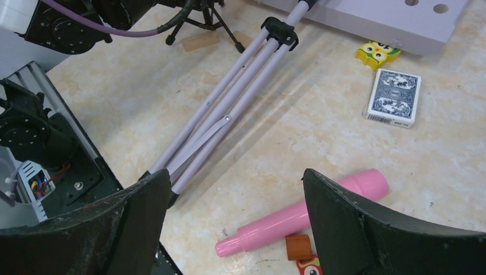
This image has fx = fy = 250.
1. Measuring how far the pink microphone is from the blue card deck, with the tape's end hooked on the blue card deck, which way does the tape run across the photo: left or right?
Left.
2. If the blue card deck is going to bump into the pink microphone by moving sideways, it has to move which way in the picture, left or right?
Left.
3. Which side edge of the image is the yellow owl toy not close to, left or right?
Left.
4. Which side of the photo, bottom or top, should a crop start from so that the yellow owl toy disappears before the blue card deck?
Top.
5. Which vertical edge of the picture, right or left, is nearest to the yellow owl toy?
Right.
